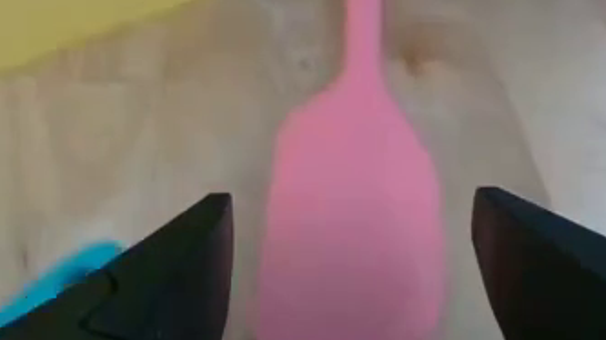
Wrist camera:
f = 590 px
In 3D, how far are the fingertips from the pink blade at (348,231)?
approx 14 millimeters
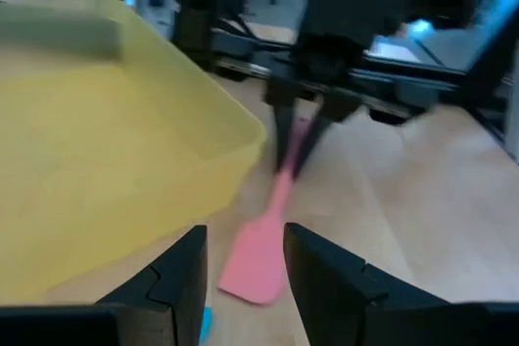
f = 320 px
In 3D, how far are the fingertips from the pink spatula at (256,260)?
approx 108 millimeters
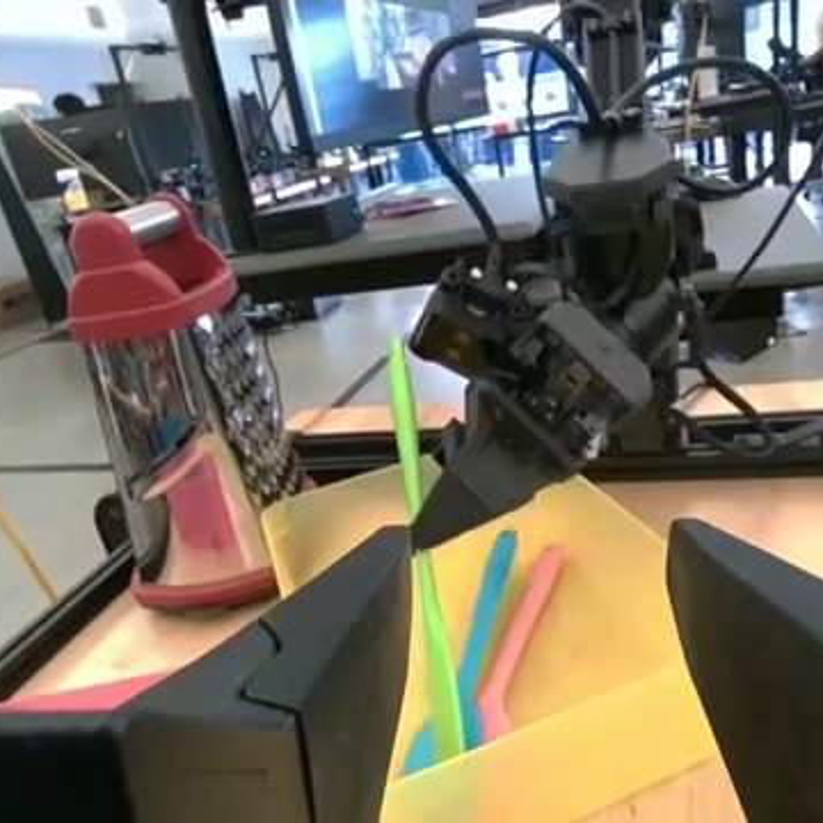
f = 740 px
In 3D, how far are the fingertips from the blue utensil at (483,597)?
approx 344 millimeters
